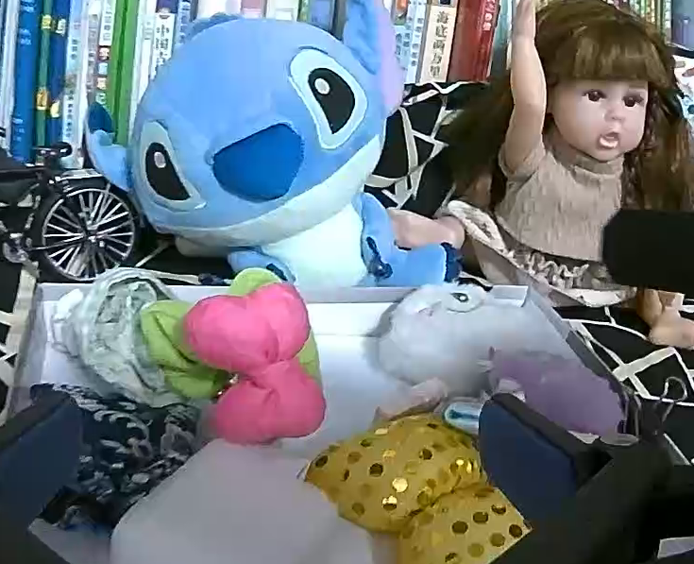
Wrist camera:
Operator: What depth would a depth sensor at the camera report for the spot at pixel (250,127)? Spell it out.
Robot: thirty-four centimetres
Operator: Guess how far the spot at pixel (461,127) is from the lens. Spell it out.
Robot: fifty-one centimetres
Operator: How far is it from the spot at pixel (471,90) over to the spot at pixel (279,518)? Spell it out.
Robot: thirty-seven centimetres
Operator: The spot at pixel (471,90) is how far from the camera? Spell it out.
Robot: fifty-one centimetres
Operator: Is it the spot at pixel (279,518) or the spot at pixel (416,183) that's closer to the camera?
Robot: the spot at pixel (279,518)
